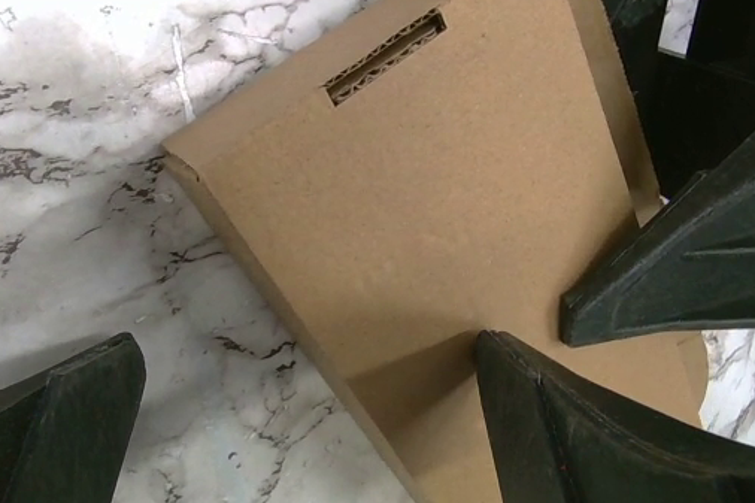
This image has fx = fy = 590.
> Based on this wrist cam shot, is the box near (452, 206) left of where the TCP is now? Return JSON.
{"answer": false}
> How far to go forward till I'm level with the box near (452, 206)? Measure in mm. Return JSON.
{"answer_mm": 16}
